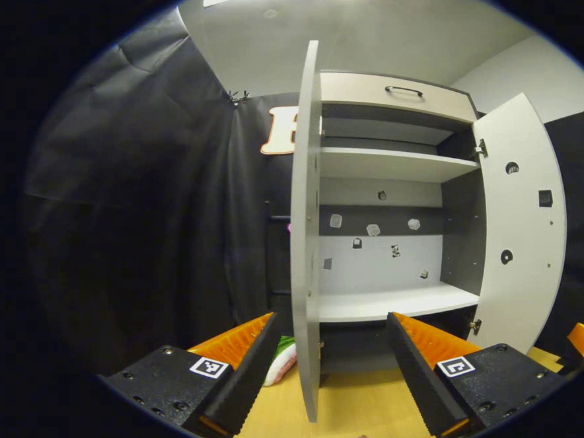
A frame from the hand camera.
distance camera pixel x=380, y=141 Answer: approximately 0.674 meters
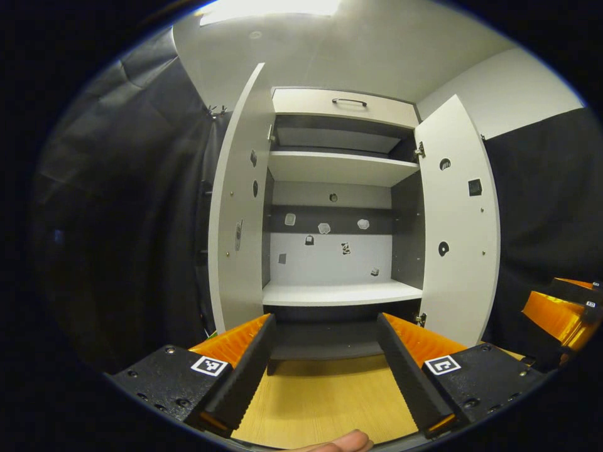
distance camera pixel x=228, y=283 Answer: approximately 0.274 meters
